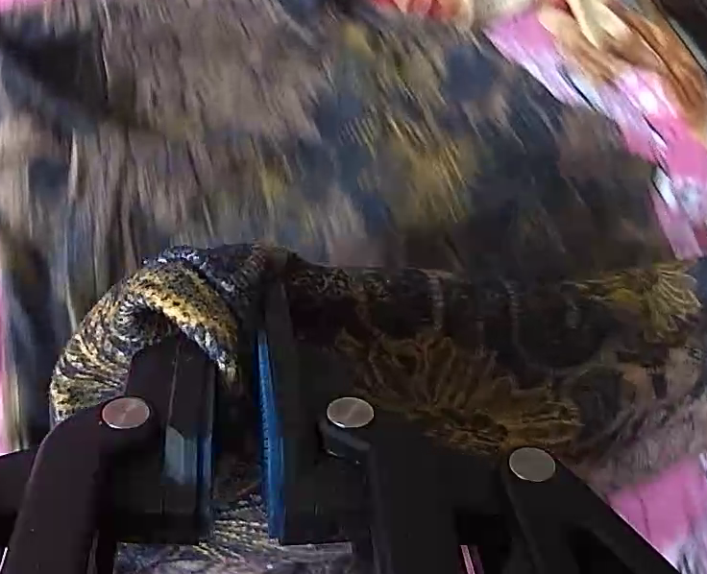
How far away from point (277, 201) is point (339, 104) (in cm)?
6.7

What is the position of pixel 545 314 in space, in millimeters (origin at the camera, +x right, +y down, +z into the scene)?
(69, 12, 206)

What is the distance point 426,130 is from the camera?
31.3 cm

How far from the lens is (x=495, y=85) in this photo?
1.200 ft

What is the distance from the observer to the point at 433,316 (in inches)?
6.86

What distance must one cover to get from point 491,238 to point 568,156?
0.10 m

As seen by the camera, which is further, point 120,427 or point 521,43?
point 521,43

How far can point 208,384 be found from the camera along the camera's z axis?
3.68 inches

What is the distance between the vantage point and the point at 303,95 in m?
0.27

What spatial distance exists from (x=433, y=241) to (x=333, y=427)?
0.22 m

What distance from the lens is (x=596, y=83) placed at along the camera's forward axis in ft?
1.57

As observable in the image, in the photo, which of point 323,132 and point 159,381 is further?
point 323,132

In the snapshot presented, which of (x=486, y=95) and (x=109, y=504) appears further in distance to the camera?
(x=486, y=95)

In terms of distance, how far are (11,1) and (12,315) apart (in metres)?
0.15

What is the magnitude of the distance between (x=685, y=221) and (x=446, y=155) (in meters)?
0.35

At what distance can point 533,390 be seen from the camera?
0.20m

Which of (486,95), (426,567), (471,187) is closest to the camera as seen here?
(426,567)

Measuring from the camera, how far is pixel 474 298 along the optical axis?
0.608ft

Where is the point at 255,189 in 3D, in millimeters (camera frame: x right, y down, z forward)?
(-42, -41, 245)

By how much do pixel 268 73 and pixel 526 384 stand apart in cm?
18.1

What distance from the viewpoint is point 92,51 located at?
0.21 metres

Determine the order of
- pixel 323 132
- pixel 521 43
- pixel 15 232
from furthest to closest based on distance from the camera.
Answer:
pixel 521 43 > pixel 323 132 > pixel 15 232

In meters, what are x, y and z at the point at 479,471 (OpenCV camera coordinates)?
(0.019, 0.027, 0.082)
